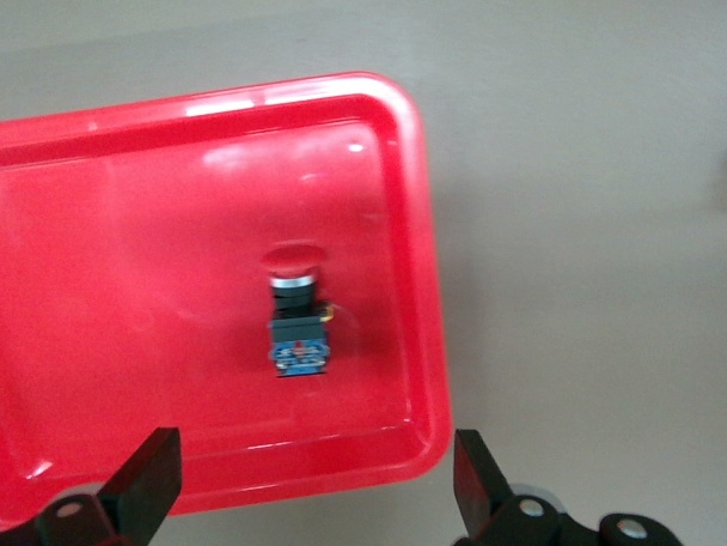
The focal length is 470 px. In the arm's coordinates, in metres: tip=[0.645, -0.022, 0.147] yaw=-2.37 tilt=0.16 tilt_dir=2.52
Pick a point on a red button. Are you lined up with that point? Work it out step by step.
Red button: pixel (299, 320)
Spot straight below the gripper: (325, 314)
Offset right in the picture: about -0.016 m
Offset up in the picture: about -0.001 m
Picture right, in the arm's axes = (cos(yaw), sin(yaw)) = (cos(-2.37), sin(-2.37)) = (-0.717, -0.697)
Picture up, in the arm's axes = (-sin(yaw), cos(yaw)) = (0.697, -0.717)
Move = offset right * picture right + offset up * picture up = -0.016 * (-0.717, -0.697) + (-0.001) * (0.697, -0.717) = (0.011, 0.012) m
Goal = tip + move = (0.645, -0.022) + (0.011, 0.012) = (0.656, -0.010) m
Distance to move = sqrt(0.011^2 + 0.012^2) = 0.016 m
Lined up (within 0.02 m)? 0.016 < 0.02, so yes
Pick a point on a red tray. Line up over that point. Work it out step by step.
Red tray: pixel (105, 211)
Spot straight below the gripper: (325, 314)
Offset right in the picture: about -0.138 m
Offset up in the picture: about 0.065 m
Picture right, in the arm's axes = (cos(yaw), sin(yaw)) = (cos(-2.37), sin(-2.37)) = (-0.717, -0.697)
Picture up, in the arm's axes = (-sin(yaw), cos(yaw)) = (0.697, -0.717)
Move = offset right * picture right + offset up * picture up = -0.138 * (-0.717, -0.697) + 0.065 * (0.697, -0.717) = (0.144, 0.050) m
Goal = tip + move = (0.645, -0.022) + (0.144, 0.050) = (0.789, 0.028) m
Distance to move = sqrt(0.144^2 + 0.050^2) = 0.152 m
Already lined up (within 0.02 m)? 0.152 >= 0.02, so no
